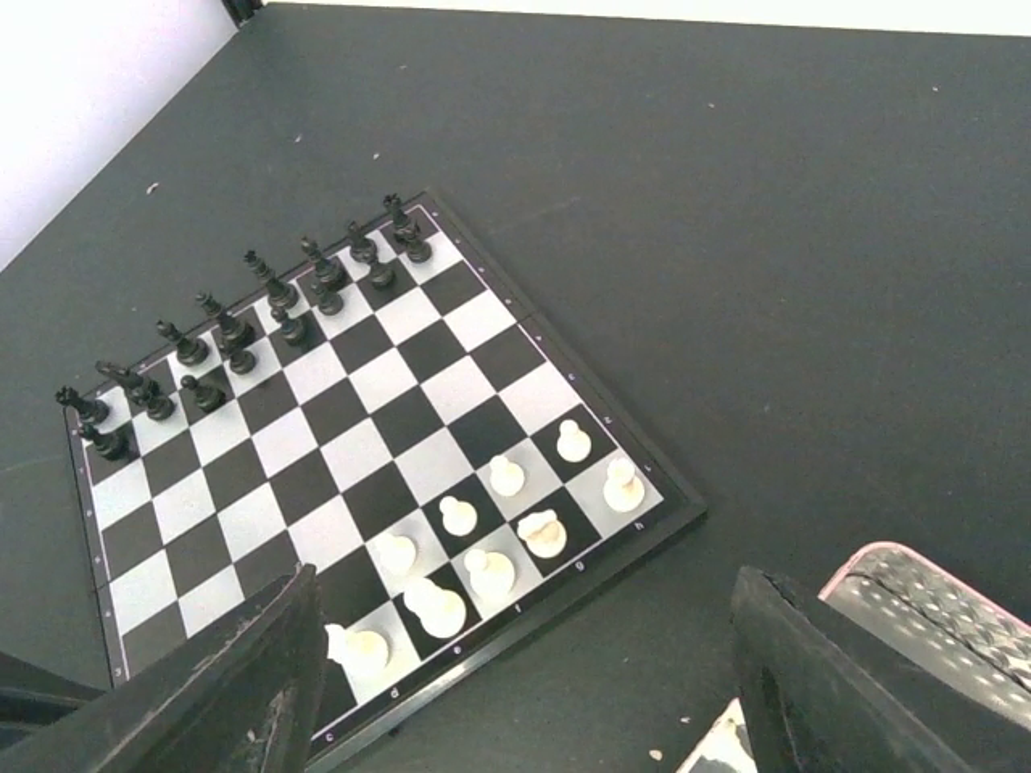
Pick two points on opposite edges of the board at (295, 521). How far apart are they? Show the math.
Actual span ≈ 27.2 cm
Endpoints: (108, 650), (560, 342)
Apparent span = sqrt((560 - 108)^2 + (650 - 342)^2) = 547 px
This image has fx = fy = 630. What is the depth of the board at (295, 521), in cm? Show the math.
Depth = focal length * actual span / apparent span = 630 * 27.2 / 547 = 31.3 cm
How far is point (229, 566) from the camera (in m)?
0.31
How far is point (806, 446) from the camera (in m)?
0.29
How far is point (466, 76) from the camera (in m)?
0.52
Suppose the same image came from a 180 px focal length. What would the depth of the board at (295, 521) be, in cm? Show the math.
Depth = focal length * actual span / apparent span = 180 * 27.2 / 547 = 9.0 cm
